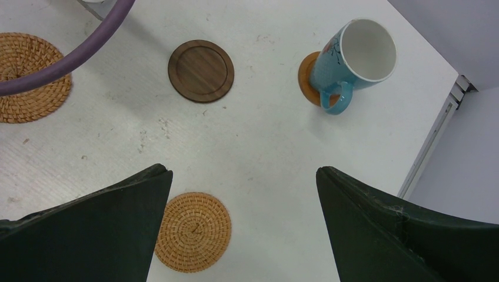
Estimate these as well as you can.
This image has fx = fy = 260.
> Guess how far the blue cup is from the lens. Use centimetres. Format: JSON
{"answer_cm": 36.0}
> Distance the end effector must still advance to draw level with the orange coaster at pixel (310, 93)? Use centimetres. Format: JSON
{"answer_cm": 22.8}
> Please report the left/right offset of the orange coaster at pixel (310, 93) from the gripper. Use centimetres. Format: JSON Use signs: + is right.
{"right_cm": 10.2}
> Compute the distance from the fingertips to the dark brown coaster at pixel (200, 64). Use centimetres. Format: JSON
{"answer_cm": 24.5}
